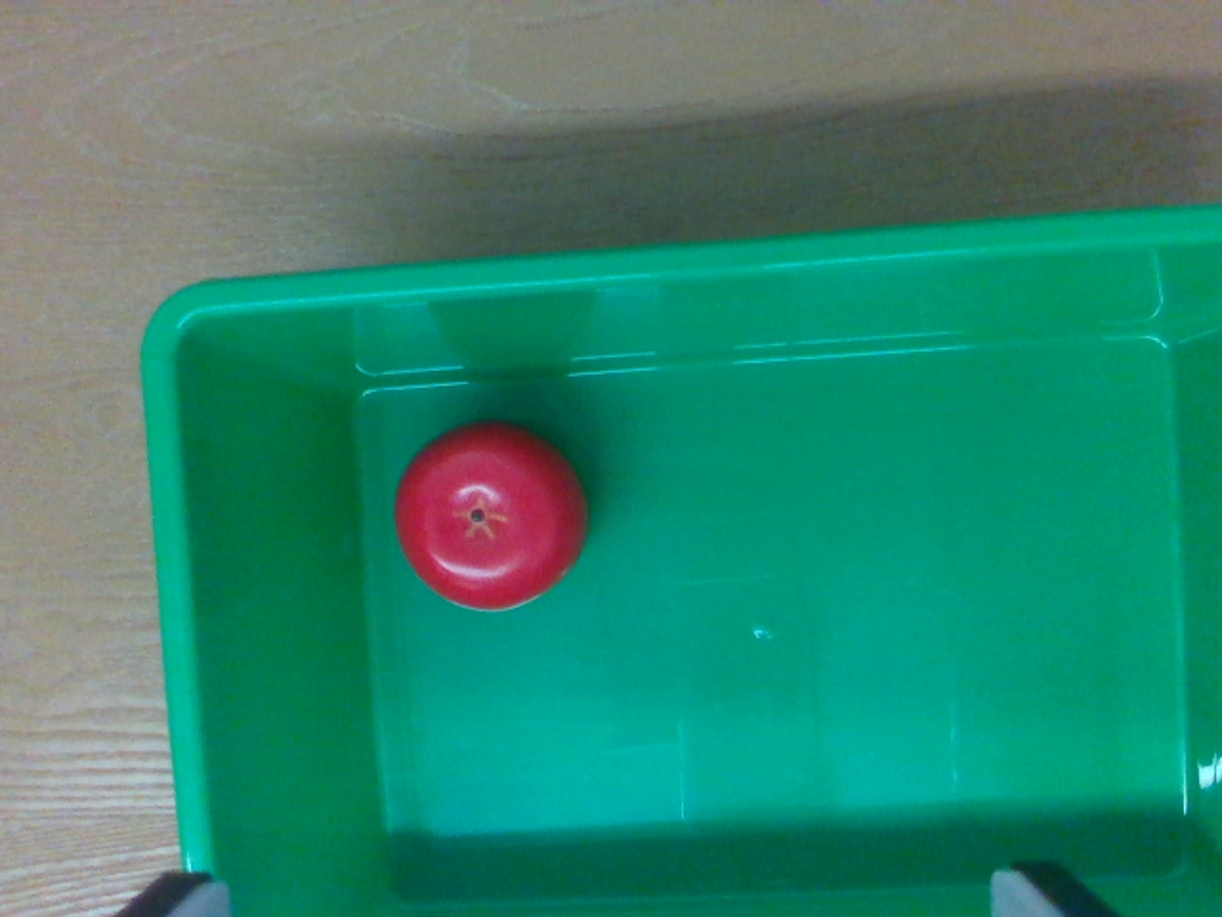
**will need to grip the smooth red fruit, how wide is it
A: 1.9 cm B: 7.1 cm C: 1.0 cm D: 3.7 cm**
B

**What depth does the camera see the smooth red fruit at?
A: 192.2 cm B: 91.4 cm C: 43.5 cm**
C

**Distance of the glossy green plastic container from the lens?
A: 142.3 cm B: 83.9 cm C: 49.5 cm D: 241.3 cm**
C

